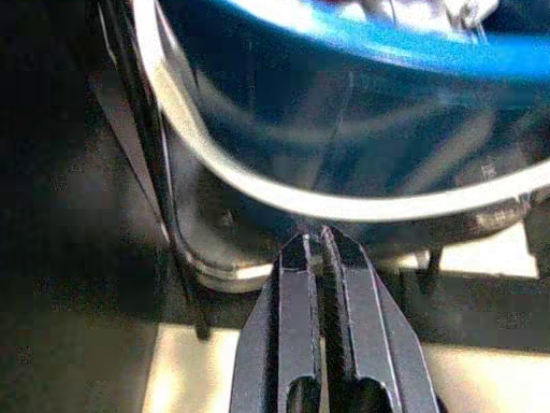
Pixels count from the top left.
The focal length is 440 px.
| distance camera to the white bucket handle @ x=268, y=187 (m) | 0.28 |
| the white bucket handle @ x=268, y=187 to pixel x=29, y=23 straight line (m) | 0.19 |
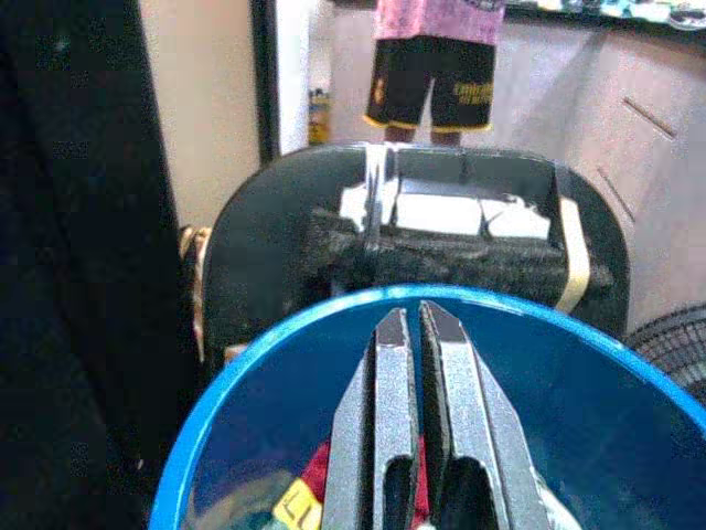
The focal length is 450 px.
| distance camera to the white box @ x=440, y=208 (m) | 0.38 |
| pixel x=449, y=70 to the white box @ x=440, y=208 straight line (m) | 0.86 |
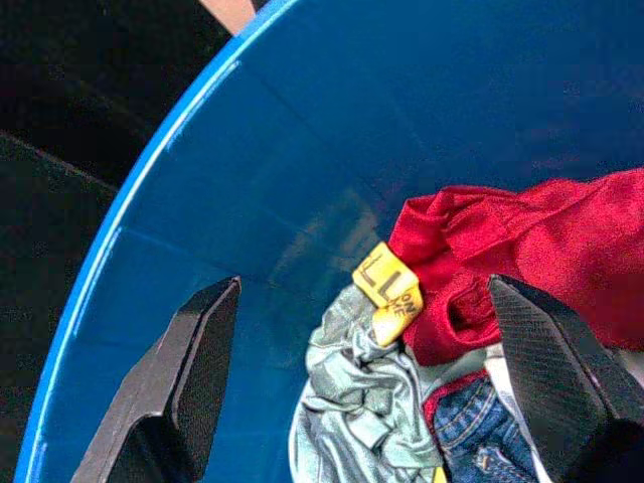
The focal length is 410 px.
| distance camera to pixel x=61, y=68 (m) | 0.23 |
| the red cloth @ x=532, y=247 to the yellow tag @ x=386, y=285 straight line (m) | 0.09 |
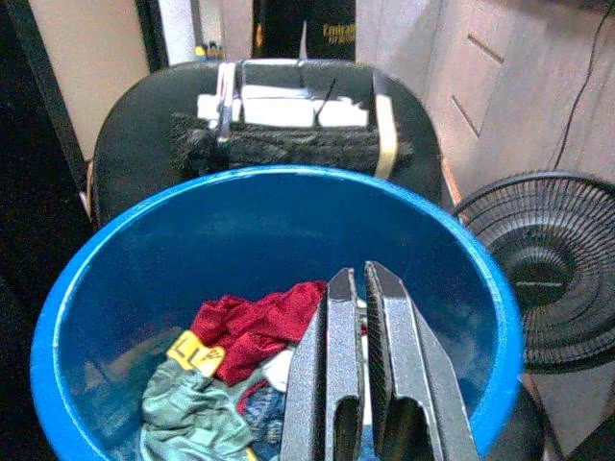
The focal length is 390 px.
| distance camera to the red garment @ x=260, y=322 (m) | 0.41 |
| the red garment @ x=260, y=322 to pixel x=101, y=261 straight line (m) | 0.18 |
